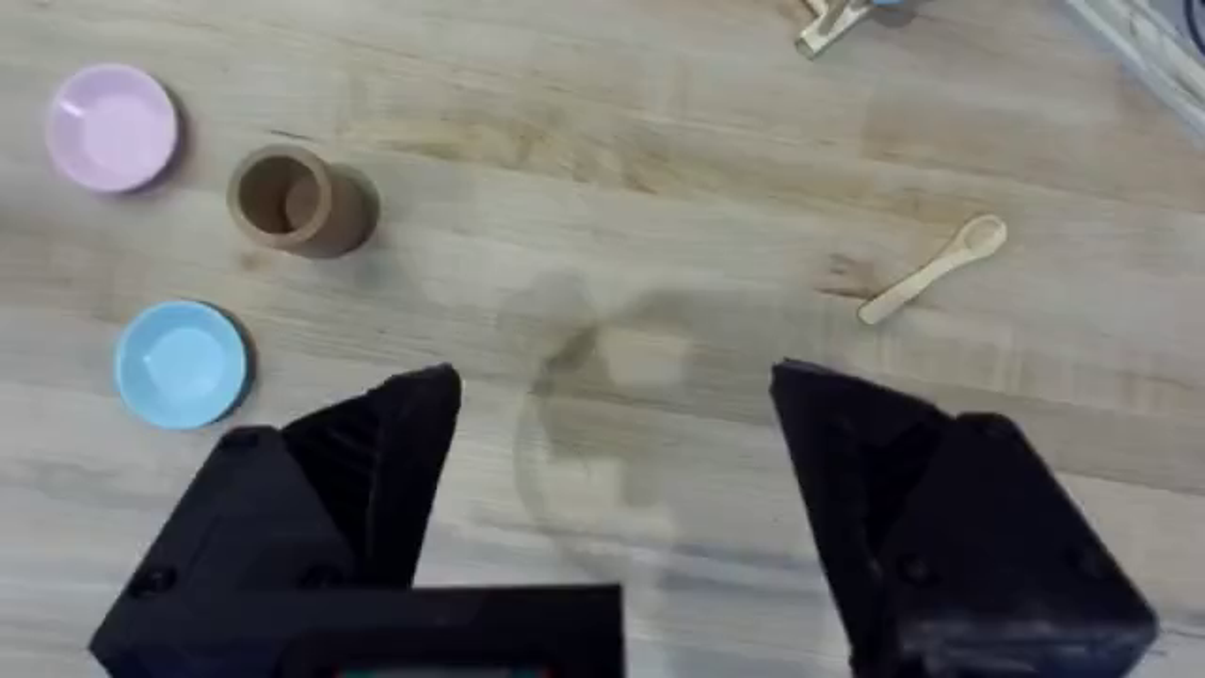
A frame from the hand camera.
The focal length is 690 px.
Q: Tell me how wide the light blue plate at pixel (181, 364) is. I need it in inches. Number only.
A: 3.3
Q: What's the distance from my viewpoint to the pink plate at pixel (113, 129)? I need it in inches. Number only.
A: 16.9
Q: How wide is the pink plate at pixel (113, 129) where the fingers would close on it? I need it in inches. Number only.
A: 3.3
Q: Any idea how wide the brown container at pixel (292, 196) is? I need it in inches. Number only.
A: 2.2
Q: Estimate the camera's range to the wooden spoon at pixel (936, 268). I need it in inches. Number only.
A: 17.4
